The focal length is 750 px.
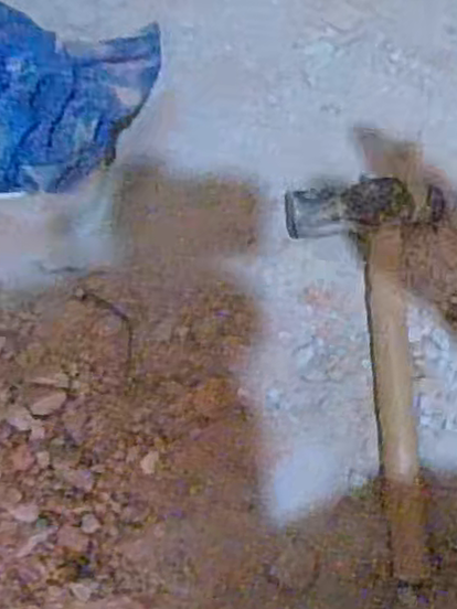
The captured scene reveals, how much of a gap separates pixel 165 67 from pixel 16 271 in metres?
0.199

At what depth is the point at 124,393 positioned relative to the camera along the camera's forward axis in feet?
1.926

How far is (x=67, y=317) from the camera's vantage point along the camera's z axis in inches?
23.67

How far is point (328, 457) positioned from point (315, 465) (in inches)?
0.48

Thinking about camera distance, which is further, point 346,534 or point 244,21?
point 244,21

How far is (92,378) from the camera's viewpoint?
589 millimetres

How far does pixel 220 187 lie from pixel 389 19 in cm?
19.3

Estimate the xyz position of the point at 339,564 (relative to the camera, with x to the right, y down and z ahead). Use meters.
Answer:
(0.086, 0.204, 0.561)

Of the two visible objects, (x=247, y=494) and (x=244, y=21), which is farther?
(x=244, y=21)

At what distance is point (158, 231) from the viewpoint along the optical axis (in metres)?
0.616

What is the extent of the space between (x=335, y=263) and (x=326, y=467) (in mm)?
163

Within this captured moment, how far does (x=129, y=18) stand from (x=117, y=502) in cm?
38.3

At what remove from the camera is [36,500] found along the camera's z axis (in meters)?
0.577

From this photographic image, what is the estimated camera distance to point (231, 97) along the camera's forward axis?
0.634 meters

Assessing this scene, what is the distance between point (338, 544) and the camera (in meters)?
0.565

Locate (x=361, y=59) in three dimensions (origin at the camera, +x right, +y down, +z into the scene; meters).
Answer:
(0.109, -0.195, 0.632)

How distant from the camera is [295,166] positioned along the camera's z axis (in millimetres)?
623

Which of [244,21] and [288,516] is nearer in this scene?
[288,516]

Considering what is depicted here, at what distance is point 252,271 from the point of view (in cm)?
60.7

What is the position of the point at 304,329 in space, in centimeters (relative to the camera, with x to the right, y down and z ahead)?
(6.1, 2.1, 59.7)

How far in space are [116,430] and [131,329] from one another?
80 millimetres
